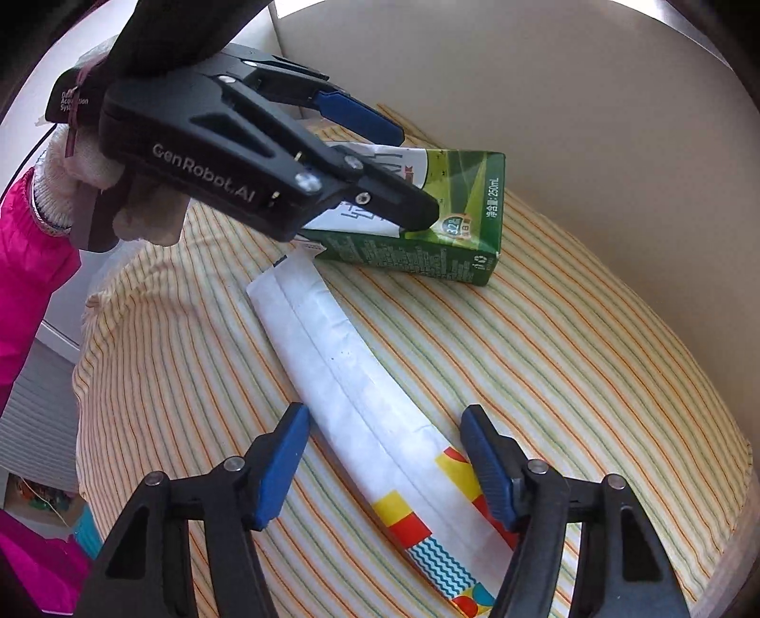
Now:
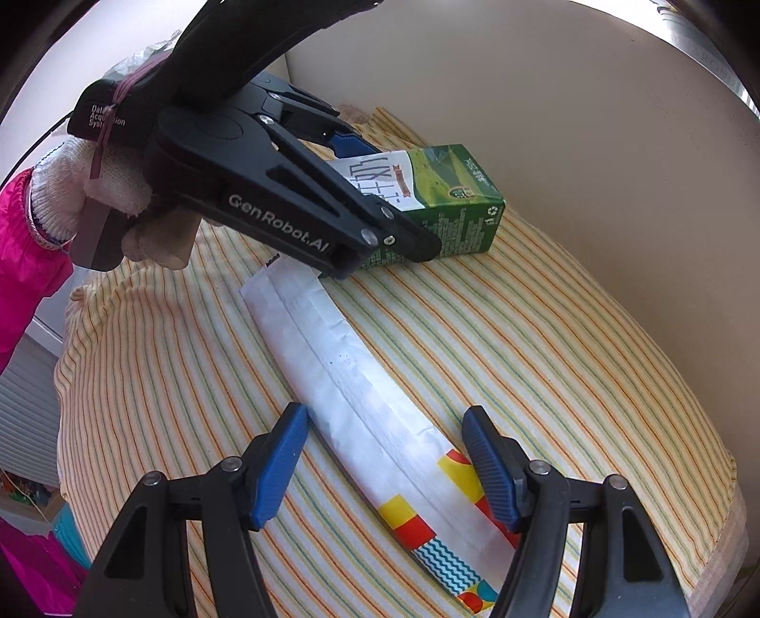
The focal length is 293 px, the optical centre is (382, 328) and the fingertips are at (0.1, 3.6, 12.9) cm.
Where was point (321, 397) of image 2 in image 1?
[322, 392]
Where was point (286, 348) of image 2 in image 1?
[289, 344]
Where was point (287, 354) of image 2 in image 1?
[290, 349]
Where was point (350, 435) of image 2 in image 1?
[348, 430]
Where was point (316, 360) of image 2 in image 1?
[318, 356]
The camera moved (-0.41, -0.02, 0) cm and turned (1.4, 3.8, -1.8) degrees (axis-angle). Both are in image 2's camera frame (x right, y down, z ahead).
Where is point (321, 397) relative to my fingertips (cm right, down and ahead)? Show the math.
Same point in image 1: (322, 392)
Lens distortion: too large to triangulate
Depth ≈ 12.2 cm
Right of the camera = (x - centre x) · depth / focal length = (321 - 382) · 12.2 / 293 = -2.5 cm
Down from the camera = (y - centre y) · depth / focal length = (397 - 328) · 12.2 / 293 = 2.9 cm
From the fingertips = (right, down, depth) - fingertips = (-2.5, 2.9, 12.2) - (0.1, 3.6, 12.9) = (-2.6, -0.7, -0.7) cm
Would closing now pinch that exact spot? maybe
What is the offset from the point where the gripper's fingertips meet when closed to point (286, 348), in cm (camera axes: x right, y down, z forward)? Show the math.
Same point in image 1: (289, 344)
Lens distortion: too large to triangulate
Depth ≈ 13.5 cm
Right of the camera ≈ -4.6 cm
Down from the camera ≈ 1.0 cm
From the fingertips = (right, down, depth) - fingertips = (-4.6, 1.0, 13.5) - (0.1, 3.6, 12.9) = (-4.7, -2.6, 0.6) cm
Would closing now pinch that exact spot? no
